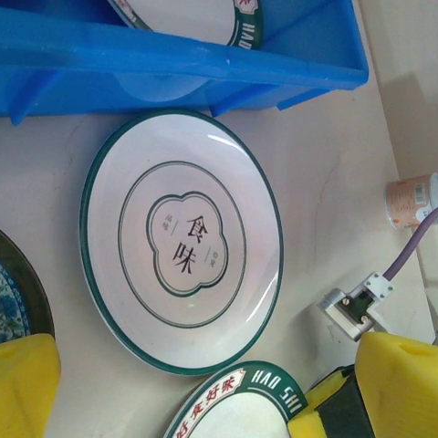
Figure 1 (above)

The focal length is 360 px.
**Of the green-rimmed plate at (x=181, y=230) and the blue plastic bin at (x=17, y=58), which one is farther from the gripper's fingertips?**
green-rimmed plate

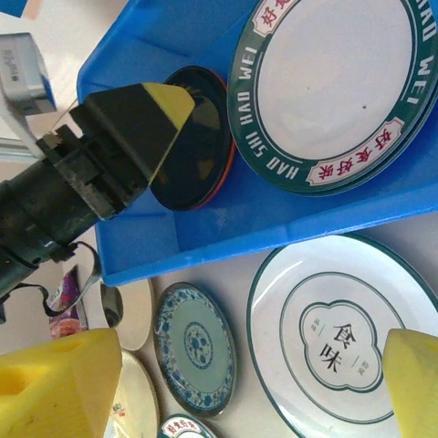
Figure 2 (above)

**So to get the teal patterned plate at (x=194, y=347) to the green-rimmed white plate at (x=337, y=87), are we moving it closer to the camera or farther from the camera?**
closer

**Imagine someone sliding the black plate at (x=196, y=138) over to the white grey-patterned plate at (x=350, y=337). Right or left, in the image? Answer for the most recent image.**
right

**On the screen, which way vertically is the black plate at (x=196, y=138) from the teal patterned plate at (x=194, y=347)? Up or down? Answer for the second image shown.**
up

